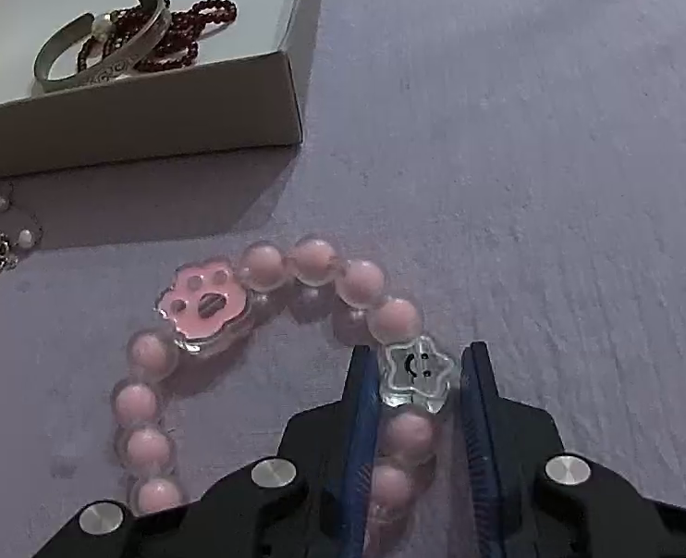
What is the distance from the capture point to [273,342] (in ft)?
0.459

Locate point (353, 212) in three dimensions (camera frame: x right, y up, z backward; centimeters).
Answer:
(0.3, 1.9, -16.0)

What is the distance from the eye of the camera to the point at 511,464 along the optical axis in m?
0.084

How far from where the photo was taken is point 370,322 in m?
0.136

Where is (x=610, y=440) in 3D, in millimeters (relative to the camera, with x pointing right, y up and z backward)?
(58, -37, -114)

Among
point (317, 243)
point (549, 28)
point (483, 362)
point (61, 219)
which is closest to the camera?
point (483, 362)

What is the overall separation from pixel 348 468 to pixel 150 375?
7.1cm

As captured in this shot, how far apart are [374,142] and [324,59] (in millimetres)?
51

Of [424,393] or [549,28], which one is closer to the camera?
[424,393]

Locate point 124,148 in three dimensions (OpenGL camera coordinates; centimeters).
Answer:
(-7.3, 4.1, -17.6)

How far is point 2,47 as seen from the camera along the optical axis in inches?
10.02

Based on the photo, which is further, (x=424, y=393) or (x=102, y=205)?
(x=102, y=205)

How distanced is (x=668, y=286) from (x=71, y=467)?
0.160m

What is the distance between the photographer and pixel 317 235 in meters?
0.157

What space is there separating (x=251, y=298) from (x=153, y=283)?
32mm

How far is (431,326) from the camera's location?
0.137 meters

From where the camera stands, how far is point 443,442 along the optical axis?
0.120m

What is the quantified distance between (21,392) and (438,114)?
15.4cm

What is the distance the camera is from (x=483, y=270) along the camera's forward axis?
0.472 ft

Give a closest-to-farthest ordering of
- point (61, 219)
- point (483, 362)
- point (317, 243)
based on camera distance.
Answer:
point (483, 362) → point (317, 243) → point (61, 219)

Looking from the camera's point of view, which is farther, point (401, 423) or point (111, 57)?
point (111, 57)

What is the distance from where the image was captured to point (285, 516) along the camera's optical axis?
7.9 centimetres
